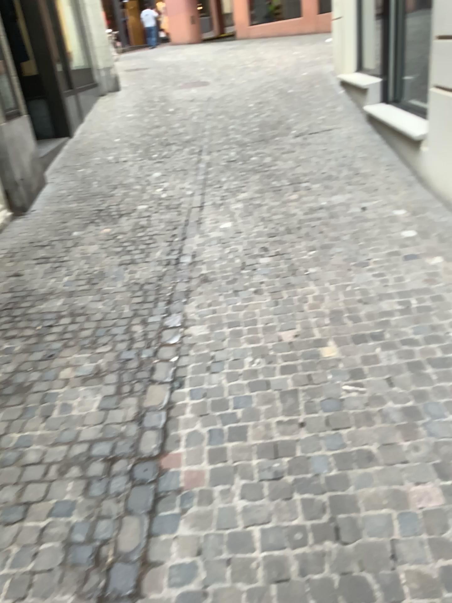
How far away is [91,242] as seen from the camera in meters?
4.61

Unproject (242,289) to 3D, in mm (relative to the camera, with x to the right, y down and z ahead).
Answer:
(121, -36, 3404)

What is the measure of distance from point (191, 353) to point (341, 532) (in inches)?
53.5

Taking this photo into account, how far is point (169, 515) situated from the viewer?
6.09 ft

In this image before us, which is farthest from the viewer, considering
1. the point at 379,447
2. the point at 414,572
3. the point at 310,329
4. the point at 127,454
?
the point at 310,329

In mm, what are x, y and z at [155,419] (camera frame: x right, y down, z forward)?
(-330, 589, 2348)

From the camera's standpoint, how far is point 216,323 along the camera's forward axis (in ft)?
10.1

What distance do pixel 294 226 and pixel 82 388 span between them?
7.92 feet

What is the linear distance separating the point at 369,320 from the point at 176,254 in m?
1.85

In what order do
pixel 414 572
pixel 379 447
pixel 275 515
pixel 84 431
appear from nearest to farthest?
pixel 414 572 < pixel 275 515 < pixel 379 447 < pixel 84 431

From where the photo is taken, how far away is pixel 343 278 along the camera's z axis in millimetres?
3320

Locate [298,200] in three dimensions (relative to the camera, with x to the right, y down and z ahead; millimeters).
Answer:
(734, -938, 4910)

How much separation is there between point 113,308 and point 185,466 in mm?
1621

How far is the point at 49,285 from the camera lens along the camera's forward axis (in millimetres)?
3906

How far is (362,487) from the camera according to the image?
1831 millimetres

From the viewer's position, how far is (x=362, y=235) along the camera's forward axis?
12.8 feet

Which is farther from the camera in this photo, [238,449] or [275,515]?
[238,449]

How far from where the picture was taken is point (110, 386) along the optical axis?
2.63 metres

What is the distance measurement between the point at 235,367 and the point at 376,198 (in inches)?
112

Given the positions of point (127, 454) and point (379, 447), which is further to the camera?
point (127, 454)

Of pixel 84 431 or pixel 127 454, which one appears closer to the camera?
pixel 127 454

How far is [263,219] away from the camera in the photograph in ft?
15.0

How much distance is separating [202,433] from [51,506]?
0.68 m
